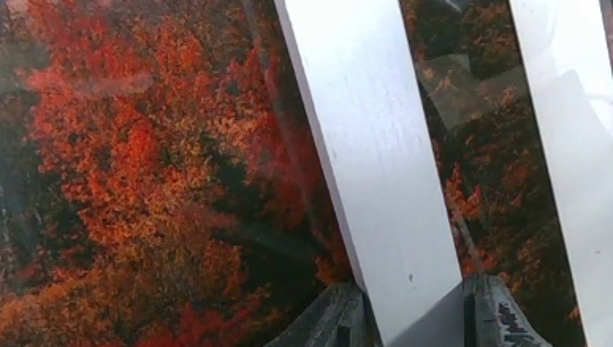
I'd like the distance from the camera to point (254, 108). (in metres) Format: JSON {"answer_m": 0.140}
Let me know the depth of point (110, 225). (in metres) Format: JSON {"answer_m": 0.138}
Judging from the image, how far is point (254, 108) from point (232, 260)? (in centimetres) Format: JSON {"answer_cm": 3.1}
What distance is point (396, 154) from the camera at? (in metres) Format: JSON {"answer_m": 0.149}
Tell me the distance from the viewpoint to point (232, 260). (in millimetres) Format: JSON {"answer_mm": 145}
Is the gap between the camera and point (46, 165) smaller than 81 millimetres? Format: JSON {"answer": false}
